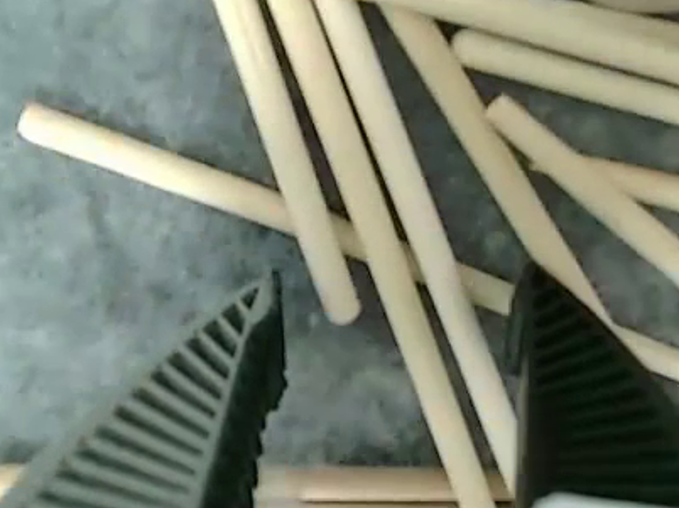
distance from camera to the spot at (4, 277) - 13.3 cm.
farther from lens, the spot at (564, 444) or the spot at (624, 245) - The spot at (624, 245).
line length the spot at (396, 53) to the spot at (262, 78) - 2.2 cm.
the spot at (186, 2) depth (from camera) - 11.7 cm.
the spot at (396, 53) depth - 12.0 cm.
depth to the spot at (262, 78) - 11.7 cm.
